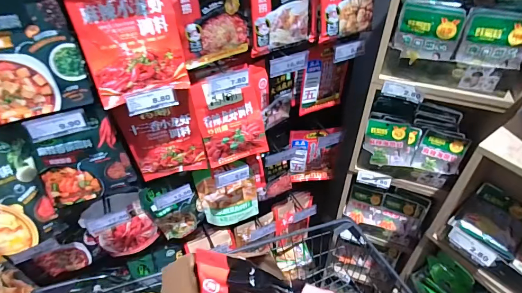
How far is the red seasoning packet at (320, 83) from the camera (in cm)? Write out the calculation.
Edges: (331, 42), (315, 111)
Real size ≈ 20.7 cm
Size in the image = √((331 - 315)² + (111 - 42)²) = 71 px
Focal length ≈ 320 px
Distance = focal length · real size / size in the image = 320 · 20.7 / 71 = 93.3 cm
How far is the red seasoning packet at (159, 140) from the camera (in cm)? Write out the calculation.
Edges: (174, 89), (195, 170)
Real size ≈ 20.9 cm
Size in the image = √((195 - 174)² + (170 - 89)²) = 84 px
Distance = focal length · real size / size in the image = 320 · 20.9 / 84 = 79.6 cm
